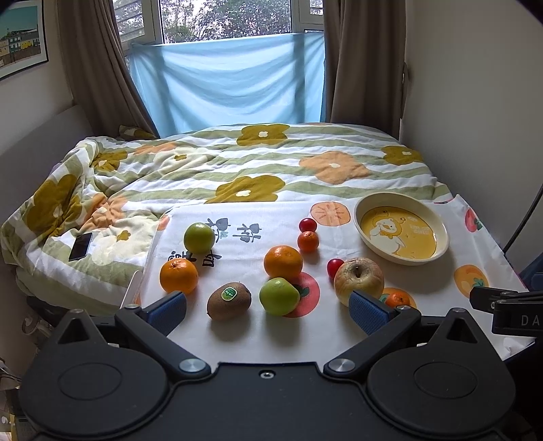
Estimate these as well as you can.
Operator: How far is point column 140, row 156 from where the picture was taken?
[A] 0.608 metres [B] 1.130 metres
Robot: B
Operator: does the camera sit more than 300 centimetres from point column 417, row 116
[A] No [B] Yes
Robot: A
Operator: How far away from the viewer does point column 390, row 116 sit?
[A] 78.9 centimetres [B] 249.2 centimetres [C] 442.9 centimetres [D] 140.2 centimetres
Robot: D
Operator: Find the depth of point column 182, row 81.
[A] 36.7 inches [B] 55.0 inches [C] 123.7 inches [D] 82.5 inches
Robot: B
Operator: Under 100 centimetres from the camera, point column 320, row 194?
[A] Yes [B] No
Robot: A
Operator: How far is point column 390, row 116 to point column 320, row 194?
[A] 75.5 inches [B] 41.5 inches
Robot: B
